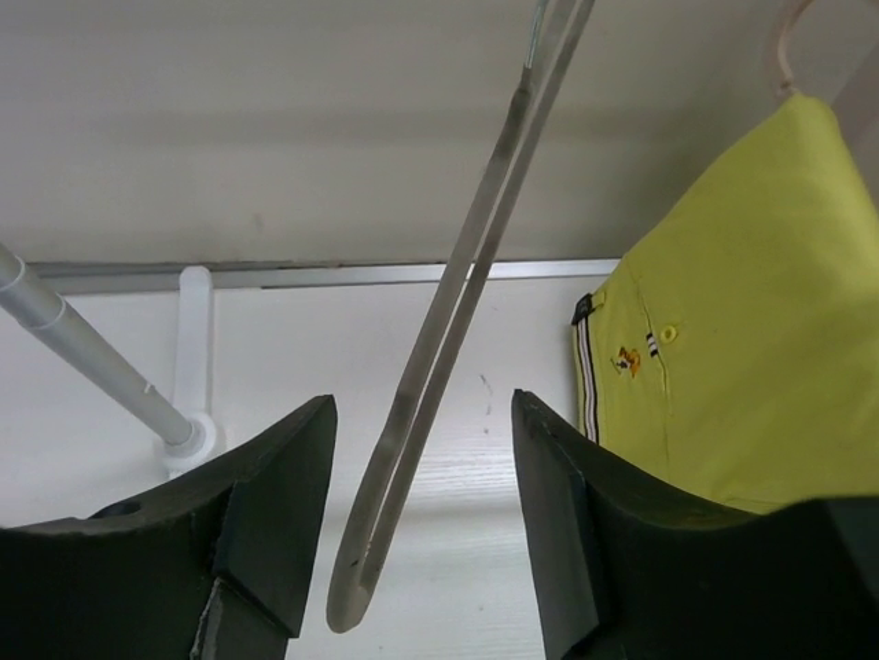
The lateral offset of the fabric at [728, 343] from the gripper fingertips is 197 mm right.
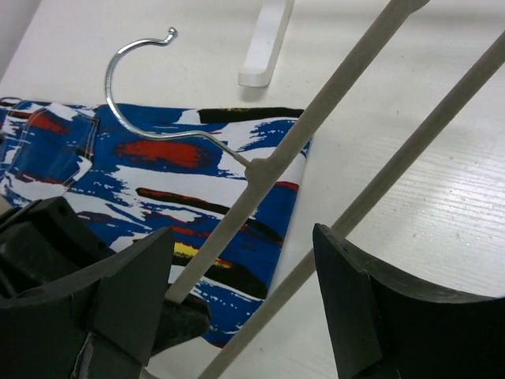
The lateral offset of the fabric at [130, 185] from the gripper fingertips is 133 mm left.
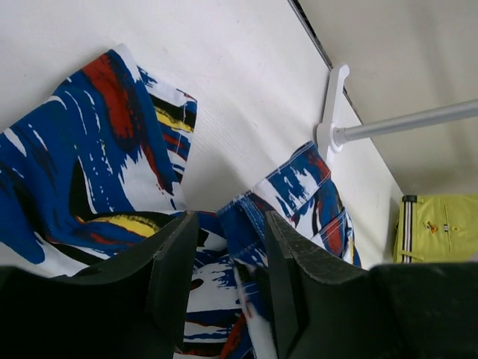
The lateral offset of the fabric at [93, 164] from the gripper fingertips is 110 mm left.
